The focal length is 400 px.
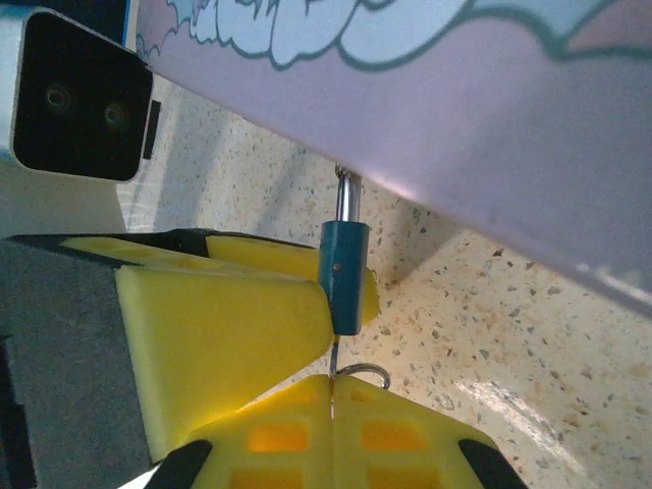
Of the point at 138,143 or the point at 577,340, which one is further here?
the point at 138,143

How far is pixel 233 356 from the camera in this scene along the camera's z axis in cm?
7.4

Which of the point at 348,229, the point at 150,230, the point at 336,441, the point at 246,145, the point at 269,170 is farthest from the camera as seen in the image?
the point at 150,230

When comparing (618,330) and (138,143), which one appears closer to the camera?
(618,330)

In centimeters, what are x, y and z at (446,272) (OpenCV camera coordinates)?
(3.6, 0.7, 12.1)

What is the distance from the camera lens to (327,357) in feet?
0.533

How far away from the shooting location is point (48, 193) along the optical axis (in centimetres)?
11.6

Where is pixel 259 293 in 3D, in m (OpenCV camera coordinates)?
(-0.013, 0.009, 0.076)

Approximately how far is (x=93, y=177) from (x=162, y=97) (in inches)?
10.54

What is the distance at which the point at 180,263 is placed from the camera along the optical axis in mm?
82

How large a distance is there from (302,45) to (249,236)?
3.66 inches

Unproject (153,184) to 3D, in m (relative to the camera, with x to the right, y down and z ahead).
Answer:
(-0.163, -0.060, 0.371)

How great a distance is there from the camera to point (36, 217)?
111 mm

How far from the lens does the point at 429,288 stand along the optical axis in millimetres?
125

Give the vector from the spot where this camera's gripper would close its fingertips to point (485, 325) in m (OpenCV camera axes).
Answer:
(0.042, -0.013, 0.017)

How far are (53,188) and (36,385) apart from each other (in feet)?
0.207

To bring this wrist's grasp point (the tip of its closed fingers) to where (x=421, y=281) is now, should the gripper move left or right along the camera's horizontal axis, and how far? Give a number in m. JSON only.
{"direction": "right", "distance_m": 0.029}

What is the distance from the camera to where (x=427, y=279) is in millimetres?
126

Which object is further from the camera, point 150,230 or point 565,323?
point 150,230

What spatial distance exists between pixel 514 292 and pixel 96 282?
9.7 cm

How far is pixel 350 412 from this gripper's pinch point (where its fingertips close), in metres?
0.021

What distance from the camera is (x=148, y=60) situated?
11.6 cm

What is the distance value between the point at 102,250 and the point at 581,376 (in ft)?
0.365

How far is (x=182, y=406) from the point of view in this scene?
0.070m

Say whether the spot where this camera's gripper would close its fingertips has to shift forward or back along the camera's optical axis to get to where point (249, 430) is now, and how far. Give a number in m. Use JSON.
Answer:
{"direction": "back", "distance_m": 0.024}

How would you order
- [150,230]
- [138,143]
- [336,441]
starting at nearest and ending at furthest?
[336,441] → [138,143] → [150,230]

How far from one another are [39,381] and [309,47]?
0.266ft
